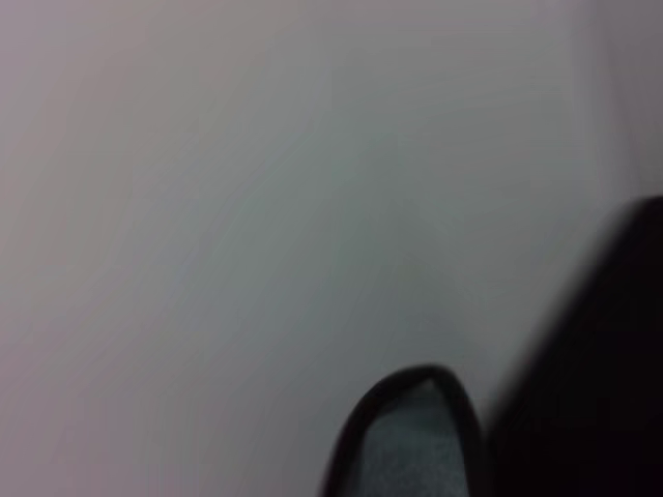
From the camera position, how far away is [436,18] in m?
0.47

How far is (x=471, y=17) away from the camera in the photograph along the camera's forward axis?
1.612 feet

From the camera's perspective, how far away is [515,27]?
516 mm
